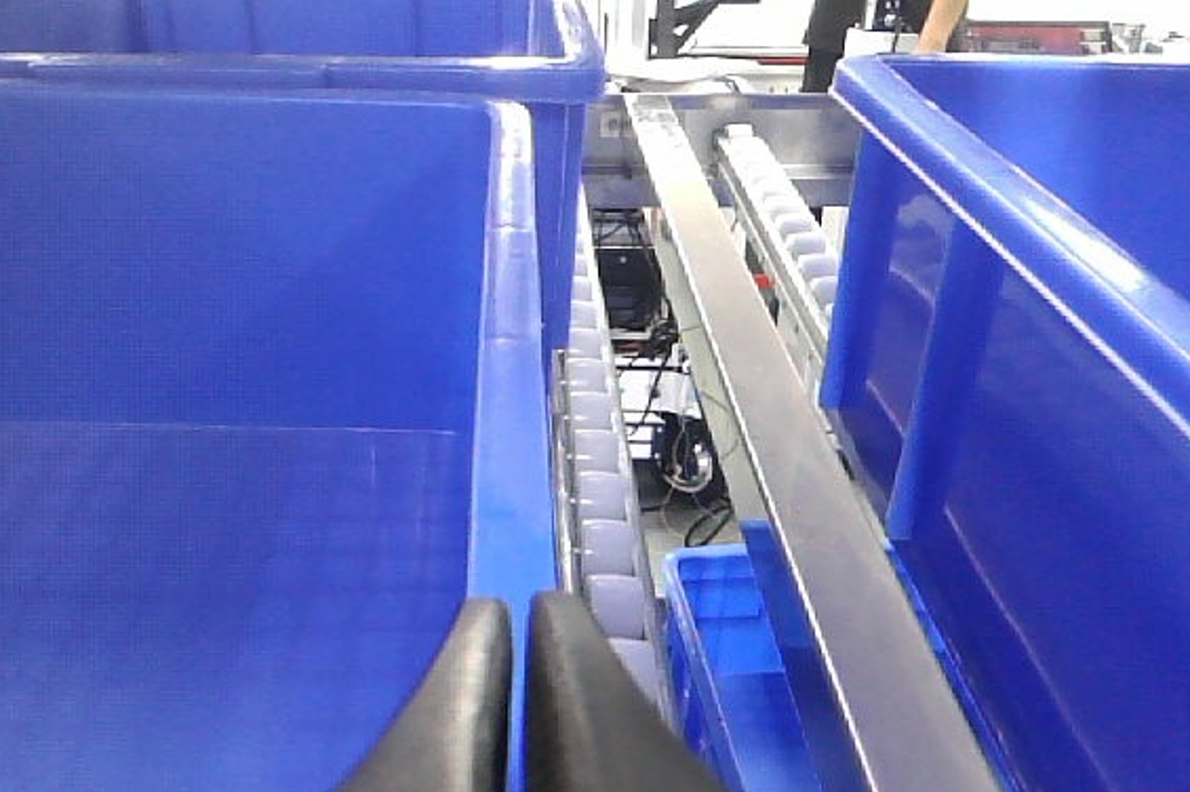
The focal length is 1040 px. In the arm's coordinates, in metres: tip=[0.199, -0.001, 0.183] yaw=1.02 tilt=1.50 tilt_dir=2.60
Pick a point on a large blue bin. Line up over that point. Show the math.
Large blue bin: pixel (1022, 382)
Where the gripper would land: below the picture
Gap right in the picture ≈ 0.159 m
Gap up in the picture ≈ 0.205 m
Picture right, in the arm's axes = (cos(yaw), sin(yaw)) = (cos(1.02), sin(1.02)) = (0.523, 0.852)
Picture up, in the arm's axes = (-sin(yaw), cos(yaw)) = (-0.852, 0.523)
Move = gap right · picture right + gap up · picture up = 0.159 · (0.523, 0.852) + 0.205 · (-0.852, 0.523) = (-0.092, 0.243) m
New position = tip + move = (0.199, -0.001) + (-0.092, 0.243) = (0.107, 0.242) m
Length of the move = √((-0.092)² + 0.243²) = 0.260 m
Lined up before the move (within 0.02 m)? 0.260 ≥ 0.02, so no
